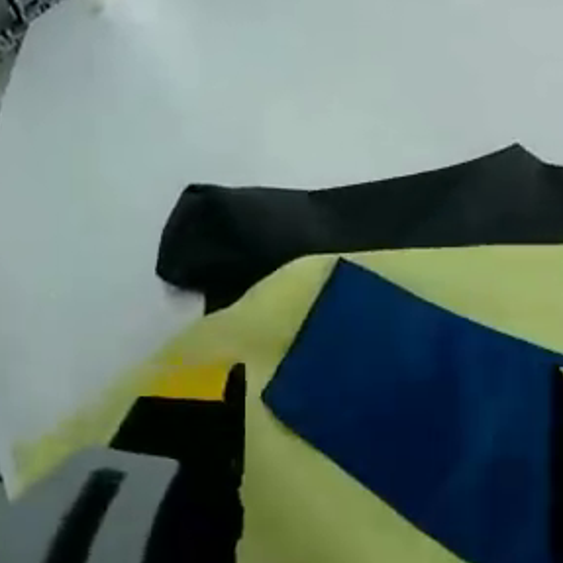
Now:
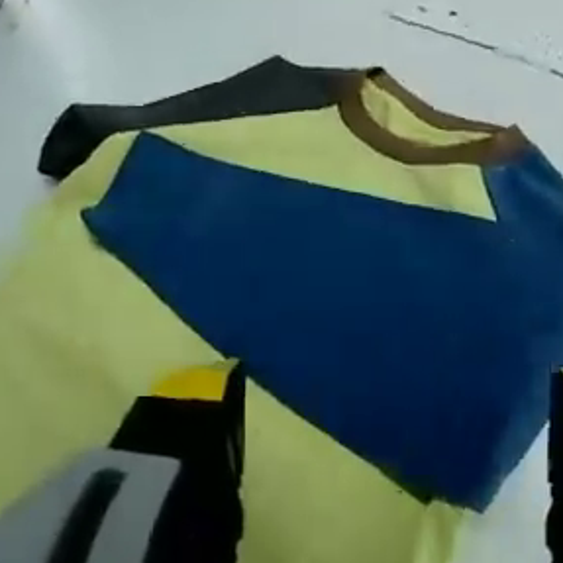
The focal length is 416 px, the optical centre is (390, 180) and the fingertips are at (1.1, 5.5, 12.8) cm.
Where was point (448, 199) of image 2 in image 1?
out of view
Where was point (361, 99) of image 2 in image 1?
out of view
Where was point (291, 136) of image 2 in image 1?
out of view
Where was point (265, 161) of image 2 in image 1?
[535, 328]
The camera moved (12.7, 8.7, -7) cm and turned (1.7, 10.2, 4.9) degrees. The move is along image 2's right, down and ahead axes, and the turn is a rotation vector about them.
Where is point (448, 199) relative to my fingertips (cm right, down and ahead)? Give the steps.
Same point in image 1: out of view, so can't triangulate
Depth ~ 23.3 cm
Right of the camera = (x - centre x) * depth / focal length = (448 - 390) * 23.3 / 416 = 3.2 cm
Down from the camera = (y - centre y) * depth / focal length = (199 - 180) * 23.3 / 416 = 1.1 cm
Offset = (right, down, depth) - fingertips = (3.2, 1.1, 23.3) - (1.1, 5.5, 12.8) = (2.1, -4.4, 10.5) cm
Would closing now pinch that exact spot? no
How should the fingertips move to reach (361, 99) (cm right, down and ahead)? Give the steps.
Same point in image 1: out of view, so can't triangulate
Depth ~ 29.6 cm
Right of the camera = (x - centre x) * depth / focal length = (361 - 390) * 29.6 / 416 = -2.1 cm
Down from the camera = (y - centre y) * depth / focal length = (99 - 180) * 29.6 / 416 = -5.8 cm
Offset = (right, down, depth) - fingertips = (-2.1, -5.8, 29.6) - (1.1, 5.5, 12.8) = (-3.2, -11.3, 16.8) cm
Would closing now pinch that exact spot? no
